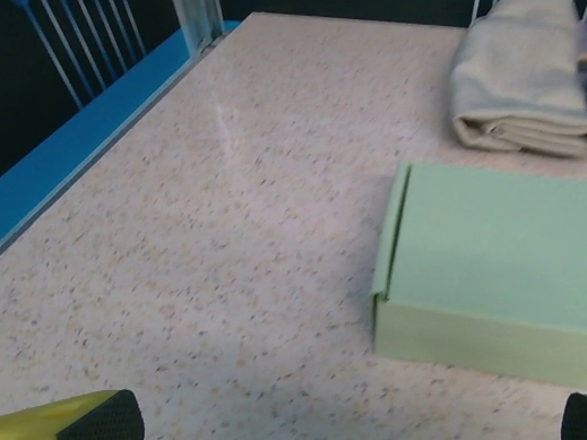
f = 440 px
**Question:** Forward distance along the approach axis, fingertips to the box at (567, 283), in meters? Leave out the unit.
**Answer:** 0.102

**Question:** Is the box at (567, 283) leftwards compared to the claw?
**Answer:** No.

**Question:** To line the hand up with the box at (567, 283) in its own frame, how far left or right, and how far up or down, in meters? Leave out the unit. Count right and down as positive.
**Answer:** 0.096, 0.027

